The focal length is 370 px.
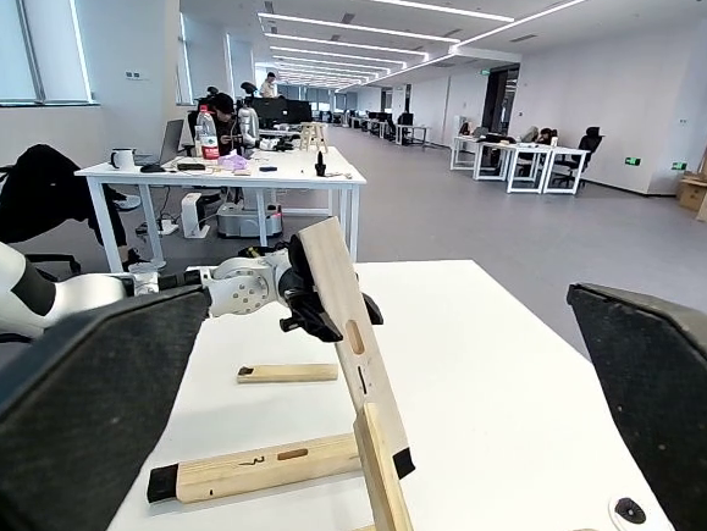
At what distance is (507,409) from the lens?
0.479m

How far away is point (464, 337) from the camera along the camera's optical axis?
638 mm

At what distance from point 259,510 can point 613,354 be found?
0.377 meters

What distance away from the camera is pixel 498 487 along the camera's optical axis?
376mm

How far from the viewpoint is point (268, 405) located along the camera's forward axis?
0.482 metres

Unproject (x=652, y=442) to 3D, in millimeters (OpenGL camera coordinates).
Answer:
(54, -32, -62)

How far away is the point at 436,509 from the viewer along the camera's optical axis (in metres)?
0.355

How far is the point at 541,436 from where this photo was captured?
43.8cm

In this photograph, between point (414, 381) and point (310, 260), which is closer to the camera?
point (310, 260)

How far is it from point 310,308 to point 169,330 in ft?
0.891

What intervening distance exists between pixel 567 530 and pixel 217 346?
50.5cm

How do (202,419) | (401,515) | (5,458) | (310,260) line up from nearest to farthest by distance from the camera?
(5,458) → (401,515) → (310,260) → (202,419)

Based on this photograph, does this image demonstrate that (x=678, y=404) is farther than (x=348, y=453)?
No

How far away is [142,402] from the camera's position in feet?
0.238

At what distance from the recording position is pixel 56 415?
0.170 ft

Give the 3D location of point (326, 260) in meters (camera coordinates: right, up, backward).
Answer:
(-0.024, 0.004, -0.338)

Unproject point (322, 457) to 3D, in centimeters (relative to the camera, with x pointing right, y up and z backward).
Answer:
(-3.1, -20.0, -38.7)

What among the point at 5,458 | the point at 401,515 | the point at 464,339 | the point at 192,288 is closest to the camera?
the point at 5,458

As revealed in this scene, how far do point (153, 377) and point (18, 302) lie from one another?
421mm

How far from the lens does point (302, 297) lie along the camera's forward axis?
0.367 meters

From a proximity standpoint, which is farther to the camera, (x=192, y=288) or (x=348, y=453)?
(x=348, y=453)

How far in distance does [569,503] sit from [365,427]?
270 mm

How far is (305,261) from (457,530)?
292 millimetres
